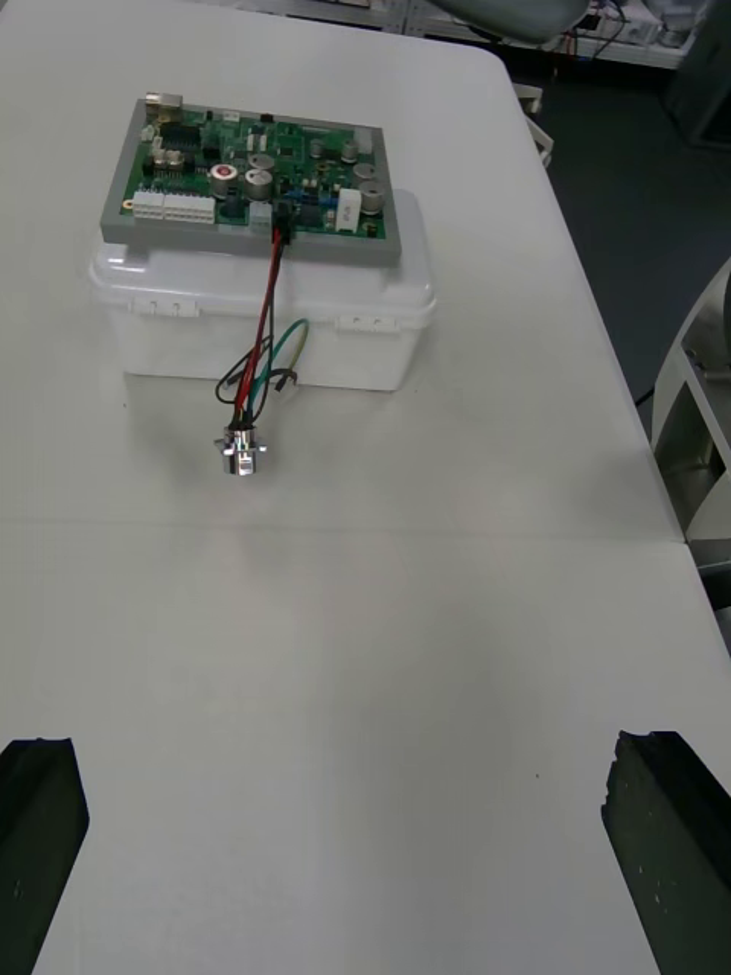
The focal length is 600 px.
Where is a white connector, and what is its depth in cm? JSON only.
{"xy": [148, 204], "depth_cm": 37.4}
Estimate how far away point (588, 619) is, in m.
0.446
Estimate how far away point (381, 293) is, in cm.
42.8
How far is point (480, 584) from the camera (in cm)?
44.6
